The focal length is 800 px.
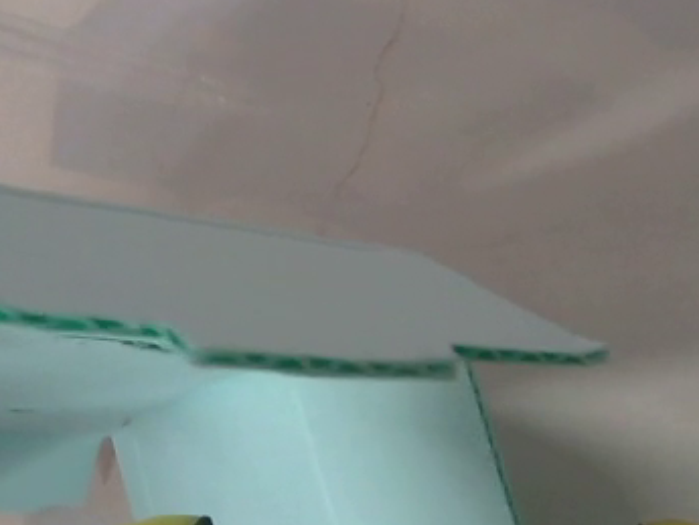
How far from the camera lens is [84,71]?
402 millimetres

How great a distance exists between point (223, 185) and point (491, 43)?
12.2cm

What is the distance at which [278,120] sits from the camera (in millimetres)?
249

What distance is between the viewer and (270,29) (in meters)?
0.259

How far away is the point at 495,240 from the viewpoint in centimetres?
17.0

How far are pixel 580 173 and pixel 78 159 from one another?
302 mm

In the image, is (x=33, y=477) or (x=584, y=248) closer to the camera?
(x=584, y=248)

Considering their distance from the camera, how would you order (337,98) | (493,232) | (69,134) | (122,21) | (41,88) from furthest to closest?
(41,88)
(69,134)
(122,21)
(337,98)
(493,232)

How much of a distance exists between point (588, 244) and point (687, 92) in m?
0.033

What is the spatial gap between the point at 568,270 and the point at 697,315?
0.029m

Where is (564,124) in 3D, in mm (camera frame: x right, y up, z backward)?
(44, 28, -159)

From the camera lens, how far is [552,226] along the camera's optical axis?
15.8cm

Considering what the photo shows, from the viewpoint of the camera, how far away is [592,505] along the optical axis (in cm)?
14.3

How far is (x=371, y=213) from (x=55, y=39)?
314mm

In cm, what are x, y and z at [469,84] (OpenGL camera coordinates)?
(2.8, 4.1, -18.2)

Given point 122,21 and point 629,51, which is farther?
point 122,21

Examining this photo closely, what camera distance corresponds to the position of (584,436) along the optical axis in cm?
14.6

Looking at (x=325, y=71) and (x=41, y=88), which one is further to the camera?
(x=41, y=88)

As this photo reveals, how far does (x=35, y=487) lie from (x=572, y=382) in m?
0.252

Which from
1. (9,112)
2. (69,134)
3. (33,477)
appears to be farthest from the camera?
(9,112)

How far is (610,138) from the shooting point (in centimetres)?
14.9

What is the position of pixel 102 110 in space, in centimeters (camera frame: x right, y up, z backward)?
(-11.3, 7.0, -37.7)

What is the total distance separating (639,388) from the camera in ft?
0.453
